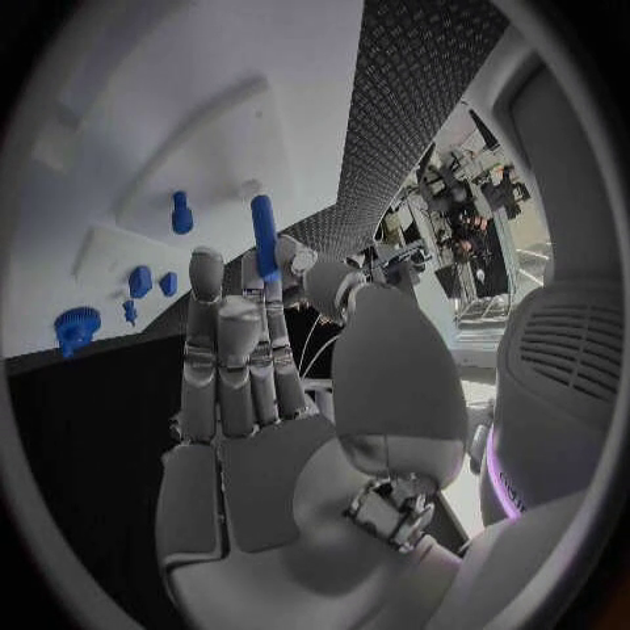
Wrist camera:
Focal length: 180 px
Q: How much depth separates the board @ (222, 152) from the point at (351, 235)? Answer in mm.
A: Roughly 307 millimetres.
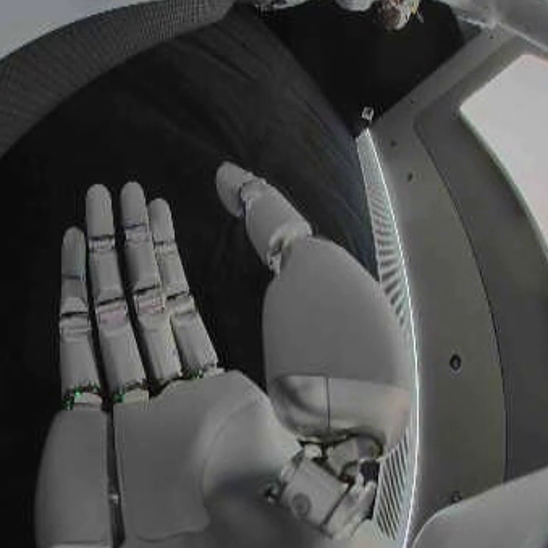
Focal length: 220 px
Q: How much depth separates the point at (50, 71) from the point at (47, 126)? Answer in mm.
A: Roughly 28 millimetres.
